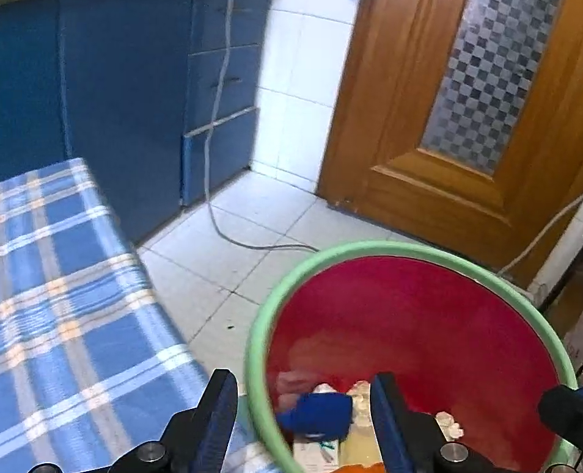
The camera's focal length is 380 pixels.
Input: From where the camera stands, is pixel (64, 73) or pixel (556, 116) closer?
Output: pixel (64, 73)
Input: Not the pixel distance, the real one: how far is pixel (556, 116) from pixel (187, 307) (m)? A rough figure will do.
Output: 1.16 m
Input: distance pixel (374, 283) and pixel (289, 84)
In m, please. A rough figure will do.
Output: 1.06 m
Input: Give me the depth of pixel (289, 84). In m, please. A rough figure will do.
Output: 1.23 m
